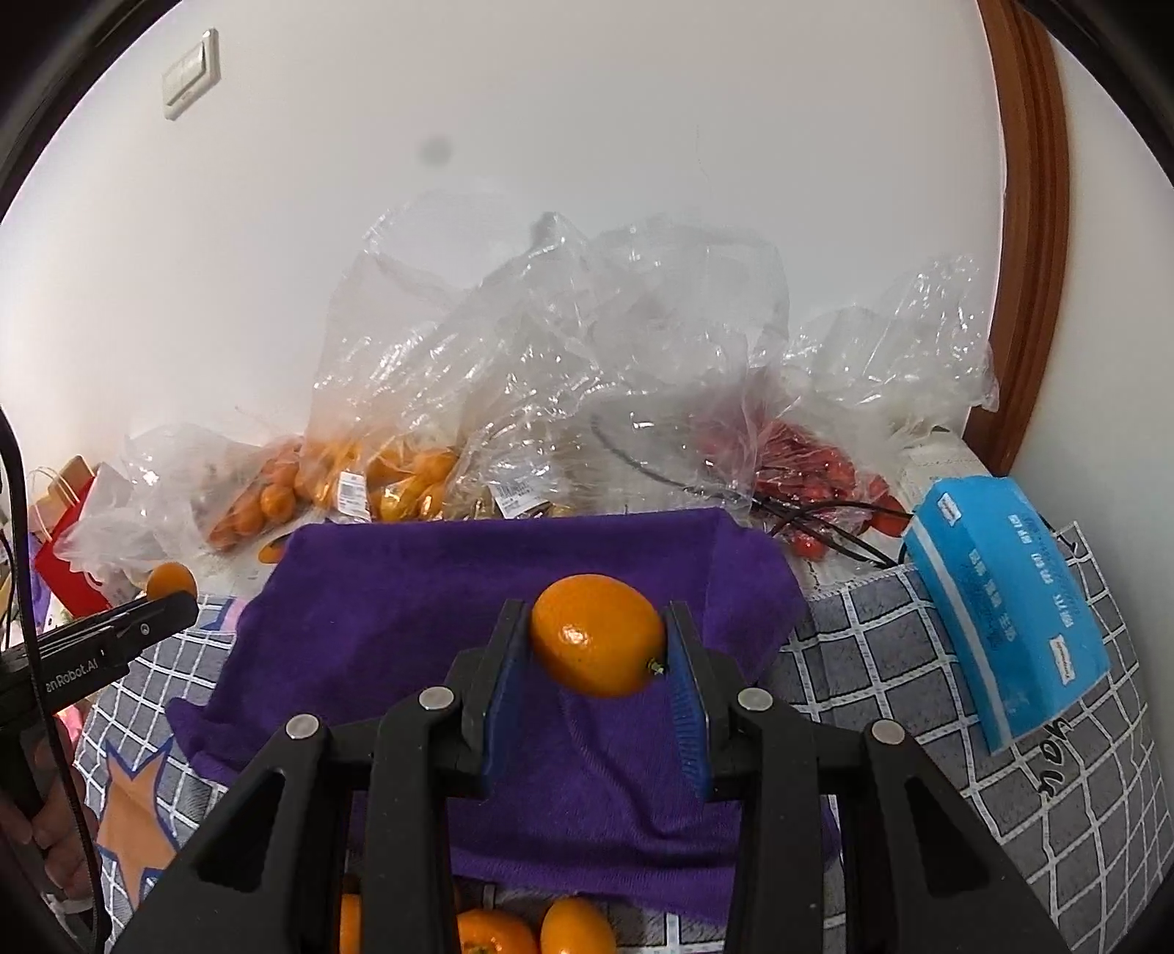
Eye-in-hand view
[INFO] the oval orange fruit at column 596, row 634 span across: 3.3 cm
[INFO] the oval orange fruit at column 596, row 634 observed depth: 10.3 cm
